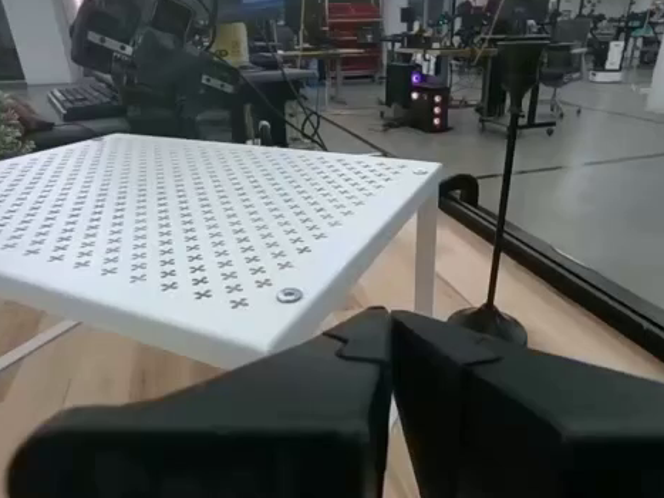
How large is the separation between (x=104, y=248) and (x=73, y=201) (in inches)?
3.29

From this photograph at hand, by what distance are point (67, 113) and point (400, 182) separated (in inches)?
39.84

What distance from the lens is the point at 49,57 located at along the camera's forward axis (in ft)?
14.725

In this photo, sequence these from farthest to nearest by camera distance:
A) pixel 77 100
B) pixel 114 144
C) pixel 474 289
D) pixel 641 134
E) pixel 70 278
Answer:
pixel 641 134, pixel 77 100, pixel 474 289, pixel 114 144, pixel 70 278

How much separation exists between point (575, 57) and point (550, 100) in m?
0.512

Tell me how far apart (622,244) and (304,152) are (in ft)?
9.154

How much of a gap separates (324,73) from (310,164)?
5.391 meters

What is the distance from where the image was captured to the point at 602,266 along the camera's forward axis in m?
2.343

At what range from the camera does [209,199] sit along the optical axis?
26.9 cm

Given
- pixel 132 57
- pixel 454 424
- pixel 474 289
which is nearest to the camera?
pixel 454 424

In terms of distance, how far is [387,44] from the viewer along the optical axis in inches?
202.59

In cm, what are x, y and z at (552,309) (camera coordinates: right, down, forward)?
(20.9, 5.7, 42.8)

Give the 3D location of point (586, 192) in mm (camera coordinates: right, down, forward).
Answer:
(1888, -416, 3345)

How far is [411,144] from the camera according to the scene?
473.3cm

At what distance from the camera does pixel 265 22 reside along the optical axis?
3.328ft

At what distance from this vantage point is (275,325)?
0.152 metres

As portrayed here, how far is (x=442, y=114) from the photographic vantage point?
511.9cm

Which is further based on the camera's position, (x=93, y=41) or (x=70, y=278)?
(x=93, y=41)

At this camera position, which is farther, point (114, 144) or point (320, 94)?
point (320, 94)

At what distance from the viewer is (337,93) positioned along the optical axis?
5.466m

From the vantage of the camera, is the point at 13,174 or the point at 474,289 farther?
the point at 474,289

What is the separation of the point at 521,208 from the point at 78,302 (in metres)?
3.251

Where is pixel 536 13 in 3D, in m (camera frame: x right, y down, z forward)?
(2.169, -2.490, 4.778)
